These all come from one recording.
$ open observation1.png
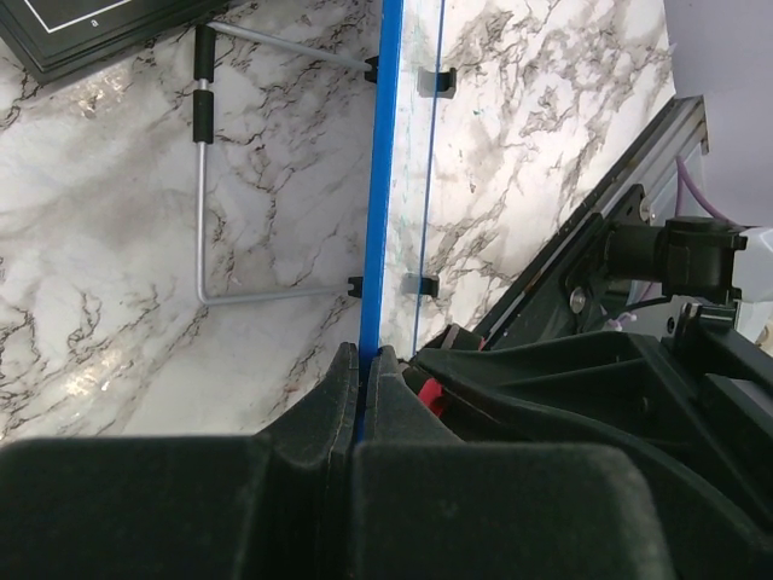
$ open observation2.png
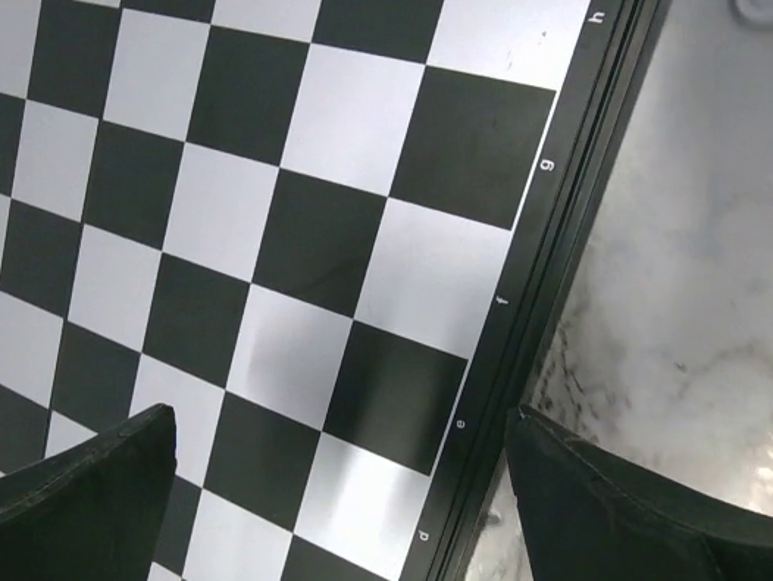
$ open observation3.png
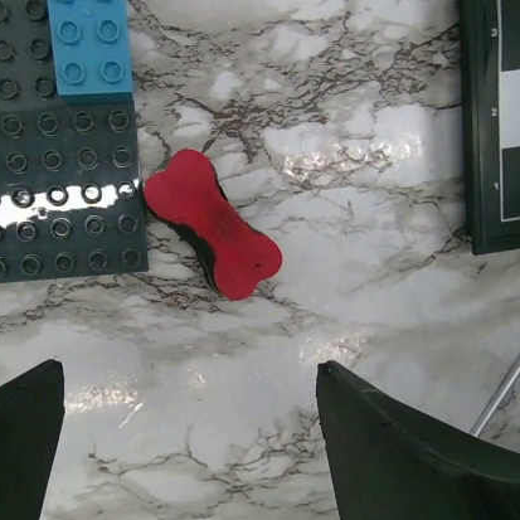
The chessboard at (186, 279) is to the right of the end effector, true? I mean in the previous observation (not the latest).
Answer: No
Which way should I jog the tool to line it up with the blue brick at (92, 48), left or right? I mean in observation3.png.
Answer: That's left.
